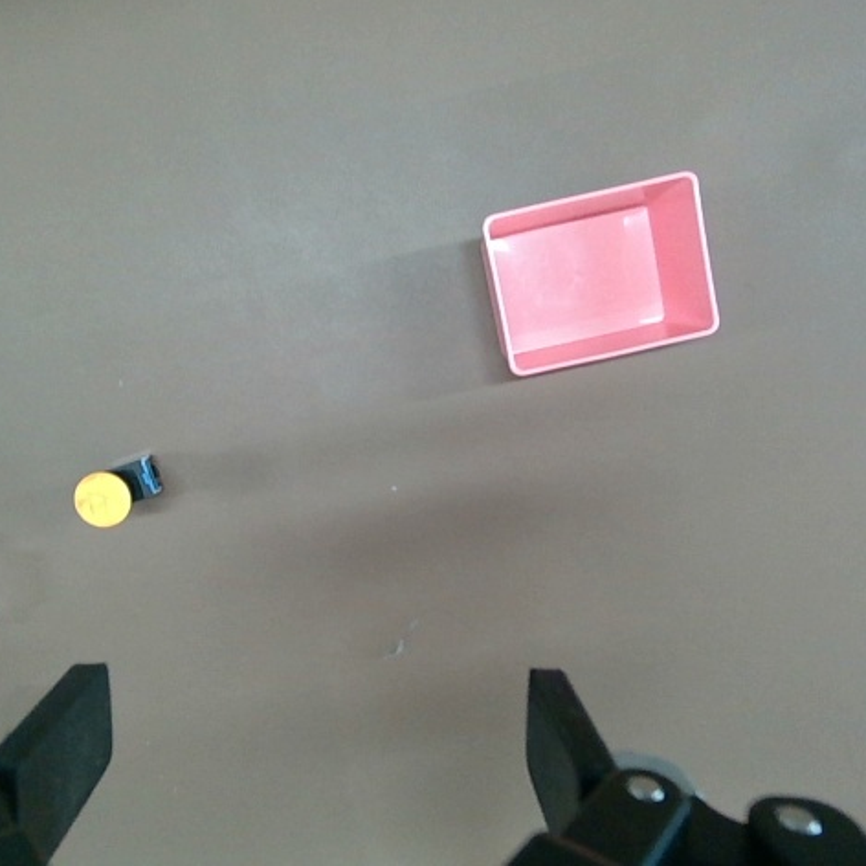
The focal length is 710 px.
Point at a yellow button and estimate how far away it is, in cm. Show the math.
Pixel: (101, 494)
Opposite edges: (74, 499), (131, 499)
Size in pixels = 131 - 74 = 57 px
True size ~ 4.0 cm
Depth = focal length * true size / size in pixels = 710 * 4.0 / 57 = 49.8 cm
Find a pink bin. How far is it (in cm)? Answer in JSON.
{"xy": [599, 274], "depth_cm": 54.0}
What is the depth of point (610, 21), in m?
0.51
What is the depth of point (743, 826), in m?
0.10
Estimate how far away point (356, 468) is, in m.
0.56
